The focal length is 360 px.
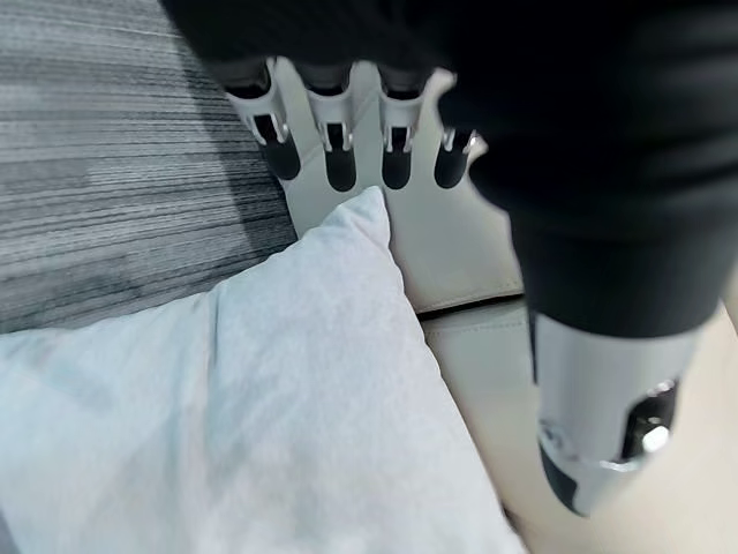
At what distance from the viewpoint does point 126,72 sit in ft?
1.77

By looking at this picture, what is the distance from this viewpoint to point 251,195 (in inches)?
24.38

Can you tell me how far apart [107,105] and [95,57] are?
0.242 ft

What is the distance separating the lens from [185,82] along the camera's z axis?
0.58 meters

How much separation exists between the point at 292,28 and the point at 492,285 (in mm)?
266

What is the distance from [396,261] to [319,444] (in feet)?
0.62

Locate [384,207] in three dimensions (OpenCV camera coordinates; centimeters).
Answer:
(0.8, -9.2, 36.5)

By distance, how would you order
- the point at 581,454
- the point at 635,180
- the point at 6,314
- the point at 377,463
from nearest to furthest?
the point at 635,180, the point at 581,454, the point at 377,463, the point at 6,314

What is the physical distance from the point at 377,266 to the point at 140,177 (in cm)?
42.1

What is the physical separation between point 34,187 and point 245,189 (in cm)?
26.7

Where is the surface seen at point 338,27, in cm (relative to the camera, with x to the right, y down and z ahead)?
(-0.7, -4.7, 6.3)

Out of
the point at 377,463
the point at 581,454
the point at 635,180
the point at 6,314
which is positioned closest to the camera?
the point at 635,180

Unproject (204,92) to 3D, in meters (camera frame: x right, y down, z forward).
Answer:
(-0.285, -0.339, 0.600)

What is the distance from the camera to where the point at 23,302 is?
427 mm

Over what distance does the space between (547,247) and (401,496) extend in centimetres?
24.2

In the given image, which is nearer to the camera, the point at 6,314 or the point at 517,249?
the point at 517,249

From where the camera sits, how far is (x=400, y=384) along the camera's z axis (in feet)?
0.91

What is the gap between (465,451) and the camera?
0.28m

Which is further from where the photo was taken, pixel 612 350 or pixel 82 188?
pixel 82 188

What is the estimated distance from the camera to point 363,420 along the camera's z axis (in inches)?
10.26

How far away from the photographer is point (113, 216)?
1.636 feet

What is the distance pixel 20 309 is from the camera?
423mm

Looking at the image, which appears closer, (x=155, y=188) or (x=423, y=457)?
(x=423, y=457)
